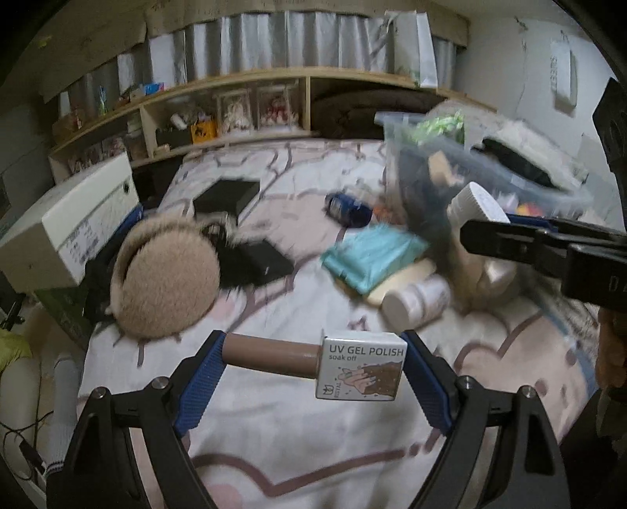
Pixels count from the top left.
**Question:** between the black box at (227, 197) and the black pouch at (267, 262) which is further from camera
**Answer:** The black box.

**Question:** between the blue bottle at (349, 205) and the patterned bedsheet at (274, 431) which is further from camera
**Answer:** The blue bottle.

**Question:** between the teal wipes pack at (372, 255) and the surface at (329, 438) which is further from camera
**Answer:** The teal wipes pack at (372, 255).

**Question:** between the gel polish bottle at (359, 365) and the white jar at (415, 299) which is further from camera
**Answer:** The white jar.

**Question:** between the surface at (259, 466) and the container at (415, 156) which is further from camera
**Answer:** The container at (415, 156).

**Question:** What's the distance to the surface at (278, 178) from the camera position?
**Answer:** ~0.564 meters.

